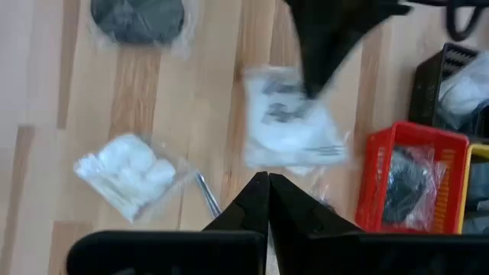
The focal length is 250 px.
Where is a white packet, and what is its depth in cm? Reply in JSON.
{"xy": [294, 140], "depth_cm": 18.6}
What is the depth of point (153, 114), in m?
0.287
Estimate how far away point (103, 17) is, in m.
0.261
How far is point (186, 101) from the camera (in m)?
0.294
